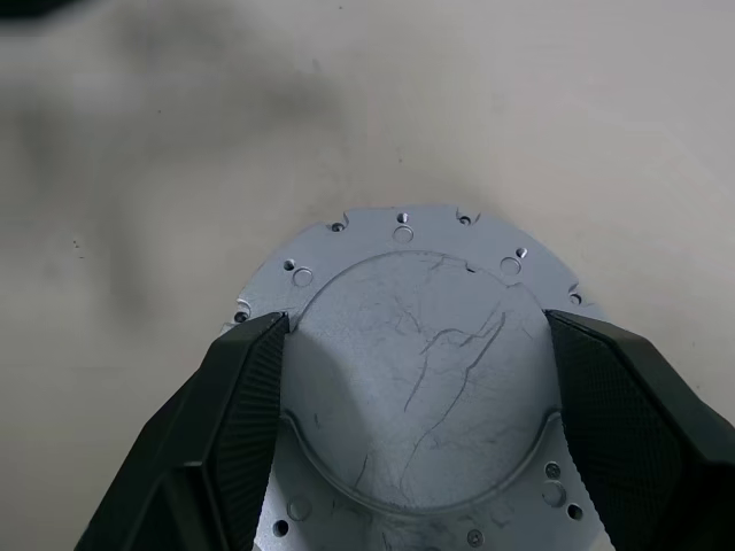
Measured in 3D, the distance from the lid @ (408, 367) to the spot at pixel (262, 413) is 30 millimetres.
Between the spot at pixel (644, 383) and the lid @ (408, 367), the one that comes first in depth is the spot at pixel (644, 383).
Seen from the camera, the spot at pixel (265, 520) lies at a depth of 82 millimetres.
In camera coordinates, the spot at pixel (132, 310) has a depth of 136 millimetres.
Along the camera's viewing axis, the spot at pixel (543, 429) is 89 millimetres out.
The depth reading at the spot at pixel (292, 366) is 93 millimetres.
